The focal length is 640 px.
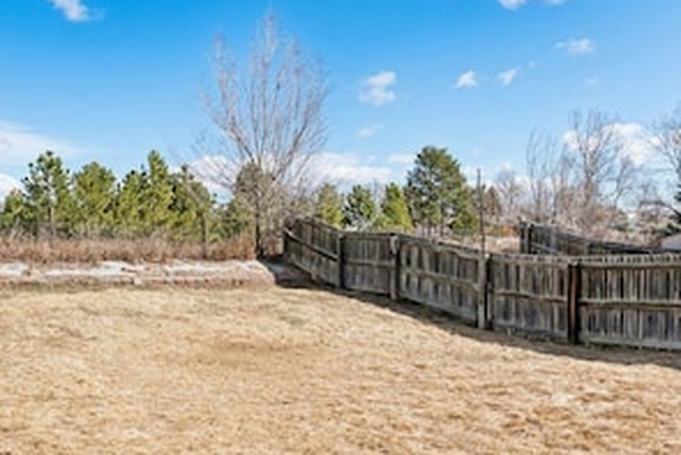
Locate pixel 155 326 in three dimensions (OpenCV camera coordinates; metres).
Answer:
(-3.24, 1.72, 10.69)

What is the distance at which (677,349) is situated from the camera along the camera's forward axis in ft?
32.8

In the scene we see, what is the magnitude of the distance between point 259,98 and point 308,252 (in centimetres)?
832

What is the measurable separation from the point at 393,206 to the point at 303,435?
27.6 meters

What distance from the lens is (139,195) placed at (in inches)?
838

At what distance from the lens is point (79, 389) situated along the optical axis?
6576 millimetres

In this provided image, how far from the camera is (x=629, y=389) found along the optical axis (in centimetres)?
747

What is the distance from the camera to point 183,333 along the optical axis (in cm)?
1038

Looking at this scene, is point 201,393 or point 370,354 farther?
point 370,354

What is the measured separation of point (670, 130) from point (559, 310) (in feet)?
92.5

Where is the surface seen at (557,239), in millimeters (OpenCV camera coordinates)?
(6585, 372, 21716)

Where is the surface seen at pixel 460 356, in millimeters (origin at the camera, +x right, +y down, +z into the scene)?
(1594, 1831, 9473)

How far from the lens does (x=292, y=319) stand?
12.2 metres

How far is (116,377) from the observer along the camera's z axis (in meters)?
7.24

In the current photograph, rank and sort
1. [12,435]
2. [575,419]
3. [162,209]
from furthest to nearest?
[162,209] → [575,419] → [12,435]

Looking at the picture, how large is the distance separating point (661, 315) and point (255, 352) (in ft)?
19.4

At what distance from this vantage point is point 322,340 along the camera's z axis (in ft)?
34.6

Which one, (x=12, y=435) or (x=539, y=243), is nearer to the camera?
(x=12, y=435)

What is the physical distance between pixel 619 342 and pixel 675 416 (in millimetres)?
4313

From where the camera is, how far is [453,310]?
13.2m

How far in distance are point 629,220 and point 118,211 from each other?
31830mm

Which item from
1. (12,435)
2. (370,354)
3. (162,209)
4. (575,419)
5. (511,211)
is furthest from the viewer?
(511,211)

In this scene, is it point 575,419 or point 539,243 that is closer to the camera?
point 575,419
